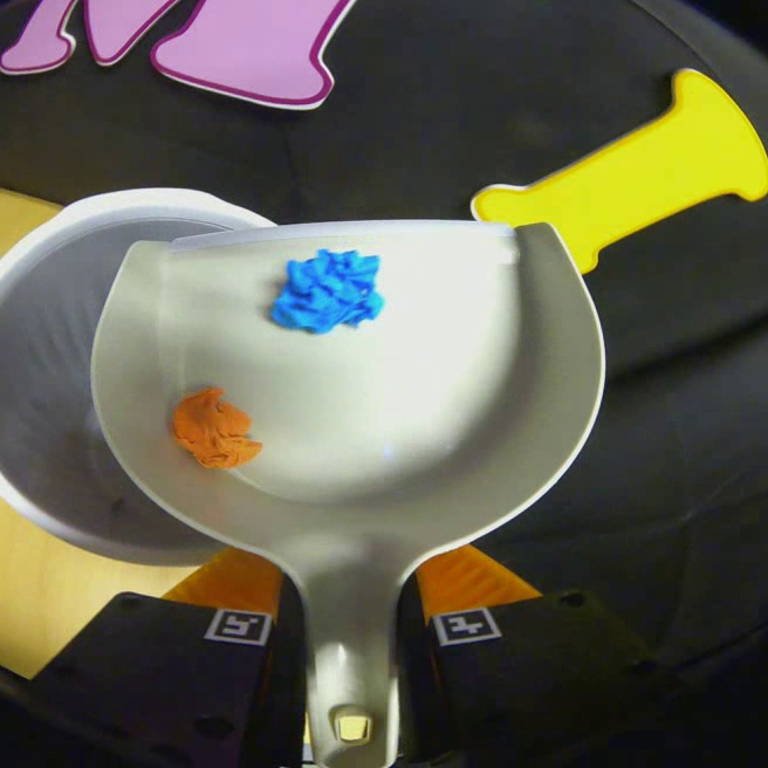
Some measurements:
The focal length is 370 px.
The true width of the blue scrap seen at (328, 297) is 4.3 centimeters.
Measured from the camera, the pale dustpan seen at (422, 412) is 15.4 centimeters away.
